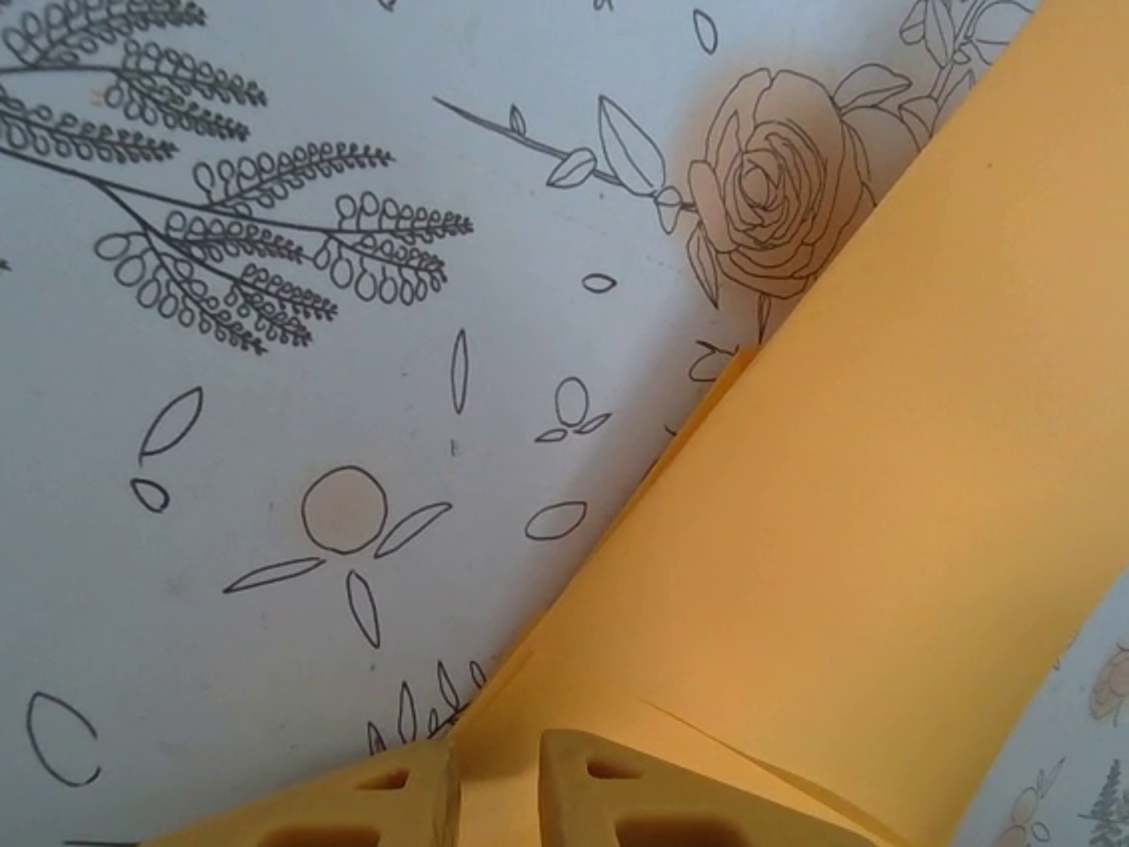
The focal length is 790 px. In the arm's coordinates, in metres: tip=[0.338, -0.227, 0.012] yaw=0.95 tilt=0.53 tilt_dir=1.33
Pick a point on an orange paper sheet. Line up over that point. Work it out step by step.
Orange paper sheet: at (838, 594)
Going straight down, the gripper lands at: (491, 766)
Error right in the image ≈ 0.056 m
Error up in the image ≈ 0.012 m
Image right, in the arm's axes = (cos(yaw), sin(yaw)) = (cos(0.95), sin(0.95)) = (0.582, 0.813)
Image up, in the arm's axes = (-sin(yaw), cos(yaw)) = (-0.813, 0.582)
Move = error right * image right + error up * image up = 0.056 * (0.582, 0.813) + 0.012 * (-0.813, 0.582) = (0.023, 0.053) m
Target = tip + move = (0.338, -0.227) + (0.023, 0.053) = (0.361, -0.174) m
Distance to move = sqrt(0.023^2 + 0.053^2) = 0.058 m
Lined up already (within 0.02 m)? 0.058 >= 0.02, so no
